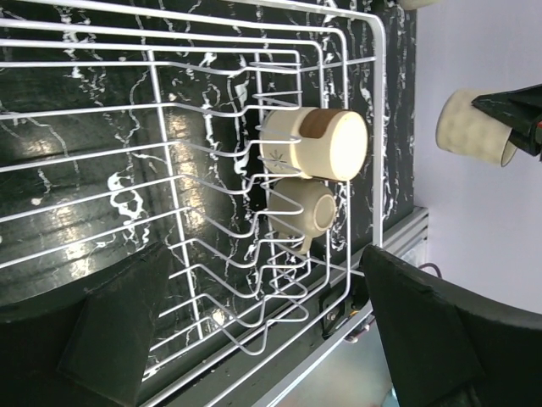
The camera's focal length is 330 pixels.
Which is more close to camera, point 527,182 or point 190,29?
Point 190,29.
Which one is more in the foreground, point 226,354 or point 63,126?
Point 63,126.
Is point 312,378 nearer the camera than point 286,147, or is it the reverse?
Point 286,147.
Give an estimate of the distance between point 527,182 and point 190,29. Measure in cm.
64.5 cm.
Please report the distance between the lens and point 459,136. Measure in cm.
41.4 cm.
